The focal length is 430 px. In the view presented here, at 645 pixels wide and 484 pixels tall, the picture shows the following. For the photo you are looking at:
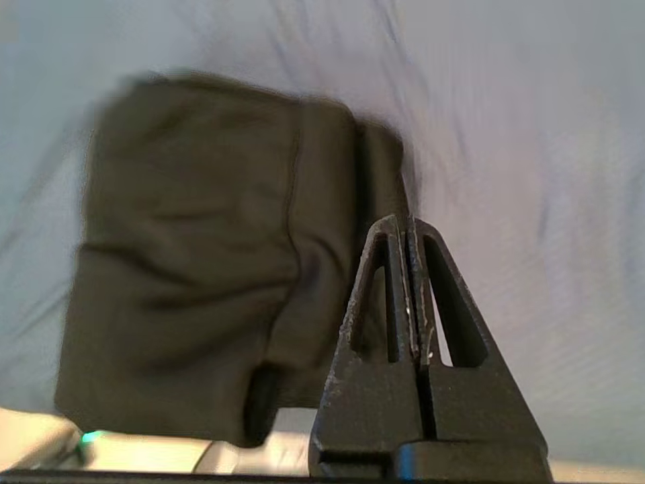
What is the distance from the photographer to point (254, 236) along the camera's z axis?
0.36 metres

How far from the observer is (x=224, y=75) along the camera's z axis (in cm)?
47.9

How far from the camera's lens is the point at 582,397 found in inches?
13.03

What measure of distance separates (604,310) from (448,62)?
26.4cm

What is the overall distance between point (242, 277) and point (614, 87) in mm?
355

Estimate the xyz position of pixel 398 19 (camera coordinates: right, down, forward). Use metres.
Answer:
(0.076, -0.222, 0.427)

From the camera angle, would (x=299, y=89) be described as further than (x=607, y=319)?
Yes

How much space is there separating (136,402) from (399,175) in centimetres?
27.2

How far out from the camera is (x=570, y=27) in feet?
1.21

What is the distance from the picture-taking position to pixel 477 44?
39.8 cm

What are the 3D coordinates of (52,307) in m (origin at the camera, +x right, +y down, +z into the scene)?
(-0.305, 0.075, 0.520)

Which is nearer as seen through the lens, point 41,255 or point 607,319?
point 607,319

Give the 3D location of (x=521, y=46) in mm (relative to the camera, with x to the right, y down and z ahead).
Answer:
(185, -182, 384)

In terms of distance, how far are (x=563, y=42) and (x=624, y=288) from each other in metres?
0.23

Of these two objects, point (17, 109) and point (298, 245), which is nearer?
point (298, 245)

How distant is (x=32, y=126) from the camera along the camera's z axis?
0.56 metres

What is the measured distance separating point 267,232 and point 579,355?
0.28m

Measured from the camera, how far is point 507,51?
0.39 metres

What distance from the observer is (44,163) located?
54.5 cm

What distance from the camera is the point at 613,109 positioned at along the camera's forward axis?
1.140 feet

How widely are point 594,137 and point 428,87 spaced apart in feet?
0.51
